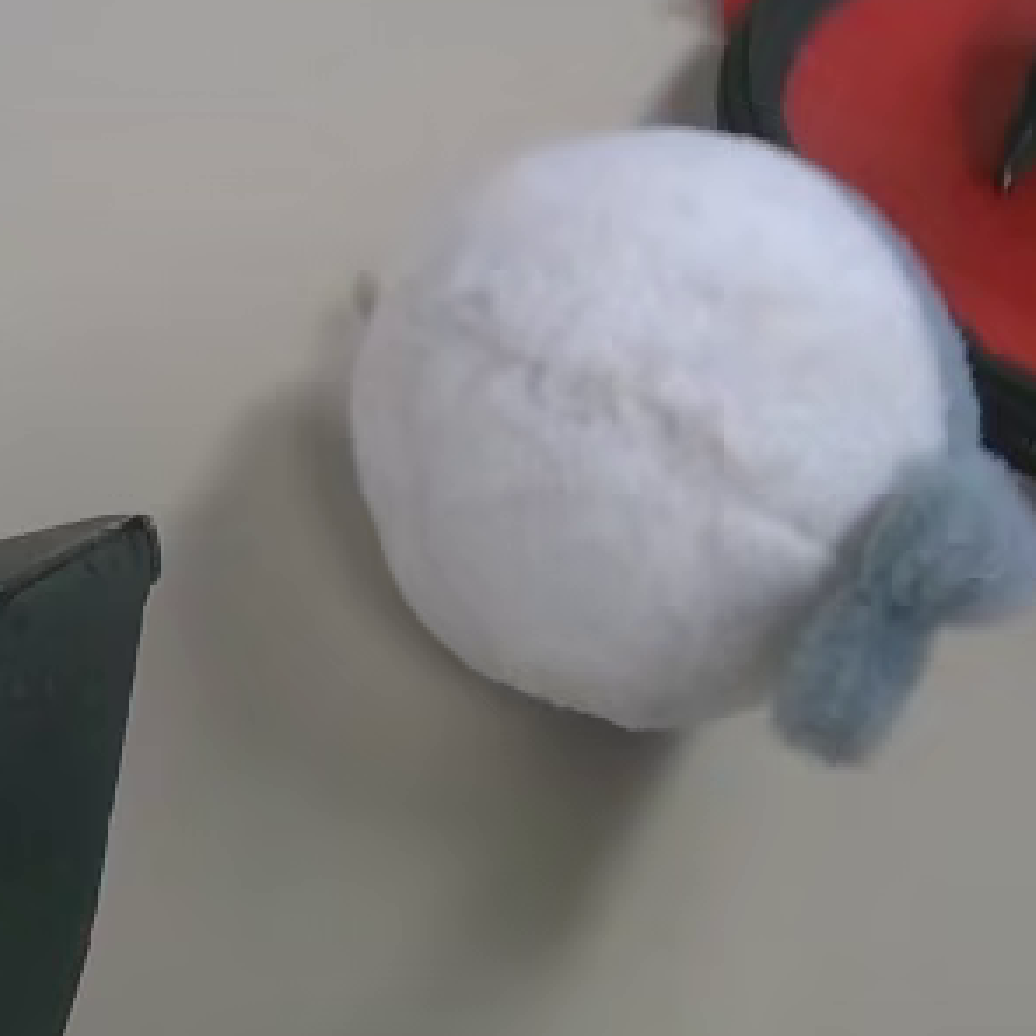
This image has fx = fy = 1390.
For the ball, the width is 7.4 centimetres.
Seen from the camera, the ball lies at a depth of 14.1 centimetres.
